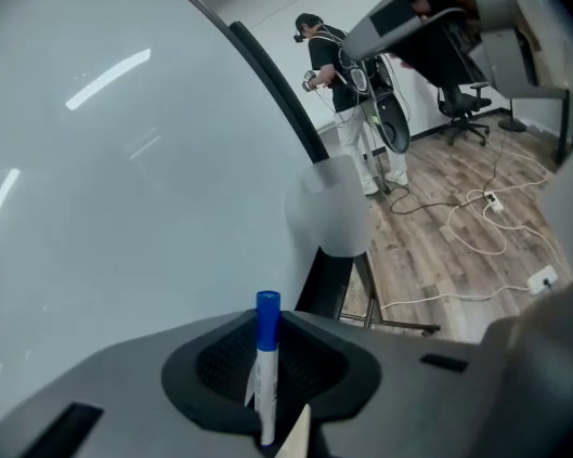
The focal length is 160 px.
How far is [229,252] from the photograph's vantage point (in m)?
0.120

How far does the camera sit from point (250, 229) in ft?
0.455

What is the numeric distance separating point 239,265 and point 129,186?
0.315 feet

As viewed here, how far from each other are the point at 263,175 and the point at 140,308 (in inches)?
5.80

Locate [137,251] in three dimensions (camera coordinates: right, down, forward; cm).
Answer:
(-8.4, 1.3, 7.0)

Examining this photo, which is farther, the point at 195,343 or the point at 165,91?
the point at 165,91

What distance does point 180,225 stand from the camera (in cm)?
9.2

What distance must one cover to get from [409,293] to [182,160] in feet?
3.799

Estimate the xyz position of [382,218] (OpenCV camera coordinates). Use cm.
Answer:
(82.4, -9.2, 131.4)

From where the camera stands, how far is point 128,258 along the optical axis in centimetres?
6.6

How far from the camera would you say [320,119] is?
6.124ft

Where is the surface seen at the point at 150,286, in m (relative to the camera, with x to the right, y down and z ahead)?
(-0.079, 0.034, 0.074)

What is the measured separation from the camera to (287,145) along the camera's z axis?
0.193 m

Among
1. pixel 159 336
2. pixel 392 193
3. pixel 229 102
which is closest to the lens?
pixel 159 336

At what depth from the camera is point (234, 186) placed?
0.128m

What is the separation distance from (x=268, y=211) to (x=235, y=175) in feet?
0.152

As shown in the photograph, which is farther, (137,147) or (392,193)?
(392,193)

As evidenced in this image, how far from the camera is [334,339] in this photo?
0.219ft

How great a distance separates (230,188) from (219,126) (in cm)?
5.8

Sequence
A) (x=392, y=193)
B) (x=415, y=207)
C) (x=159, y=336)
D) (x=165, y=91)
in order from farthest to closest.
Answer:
1. (x=392, y=193)
2. (x=415, y=207)
3. (x=165, y=91)
4. (x=159, y=336)

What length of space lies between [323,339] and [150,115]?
16.9 centimetres

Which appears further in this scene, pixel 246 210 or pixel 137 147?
pixel 246 210

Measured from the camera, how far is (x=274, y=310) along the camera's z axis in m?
0.096
